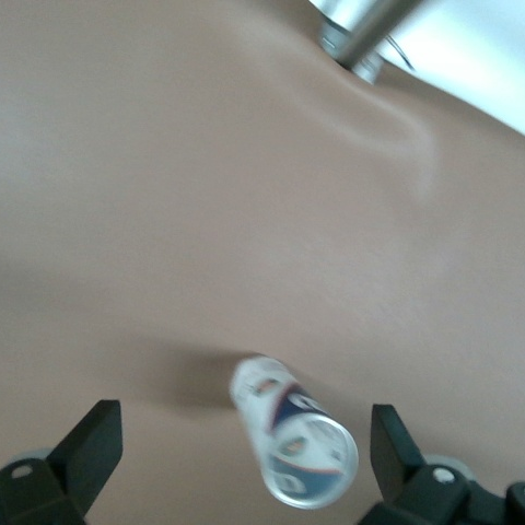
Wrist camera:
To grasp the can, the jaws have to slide right.
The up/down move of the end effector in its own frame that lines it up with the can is 5 inches down.
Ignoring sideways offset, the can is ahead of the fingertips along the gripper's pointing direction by 6 inches.
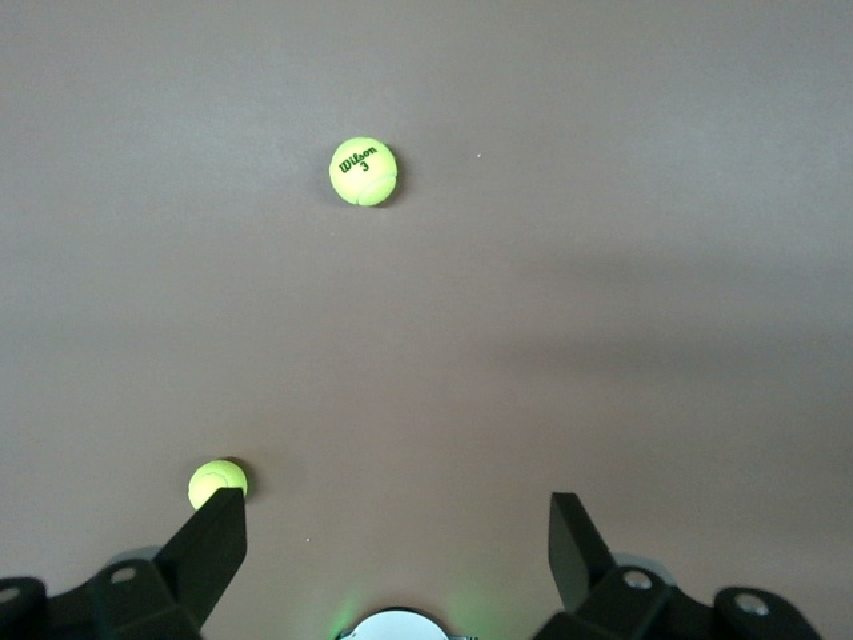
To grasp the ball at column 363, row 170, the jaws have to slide left.
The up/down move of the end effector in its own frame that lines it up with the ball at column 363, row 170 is 7 inches up.
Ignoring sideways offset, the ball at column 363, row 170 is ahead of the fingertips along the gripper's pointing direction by 14 inches.
